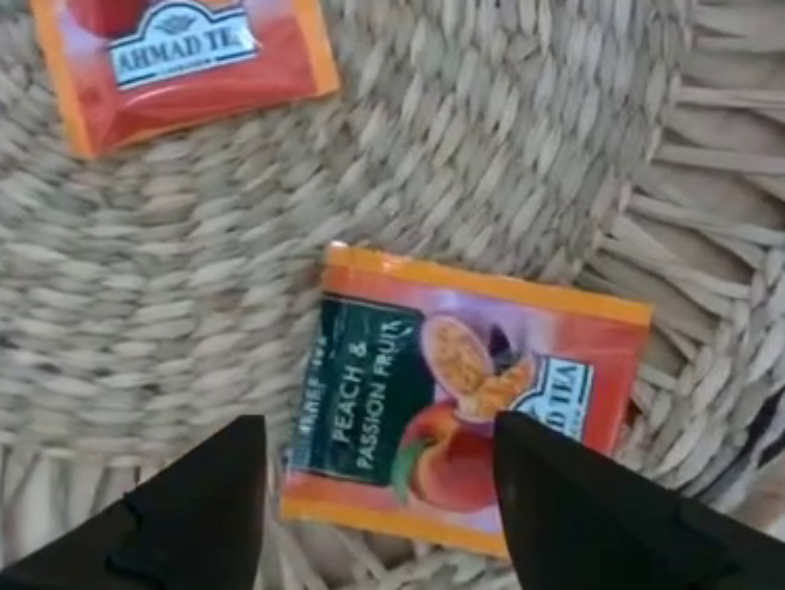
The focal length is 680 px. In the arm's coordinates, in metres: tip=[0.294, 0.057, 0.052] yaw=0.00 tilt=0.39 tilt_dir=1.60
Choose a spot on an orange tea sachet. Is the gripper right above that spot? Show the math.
Orange tea sachet: pixel (450, 345)
Going straight down, the gripper lands at: (370, 420)
Error right in the picture ≈ 0.019 m
Error up in the picture ≈ 0.017 m
Picture right, in the arm's axes = (cos(yaw), sin(yaw)) = (cos(0.00), sin(0.00)) = (1.000, 0.000)
Picture up, in the arm's axes = (-sin(yaw), cos(yaw)) = (0.000, 1.000)
Move = error right · picture right + error up · picture up = 0.019 · (1.000, 0.000) + 0.017 · (0.000, 1.000) = (0.019, 0.017) m
New position = tip + move = (0.294, 0.057) + (0.019, 0.017) = (0.313, 0.074) m
Length of the move = √(0.019² + 0.017²) = 0.025 m
Lined up (within 0.02 m)? 0.025 ≥ 0.02, so no
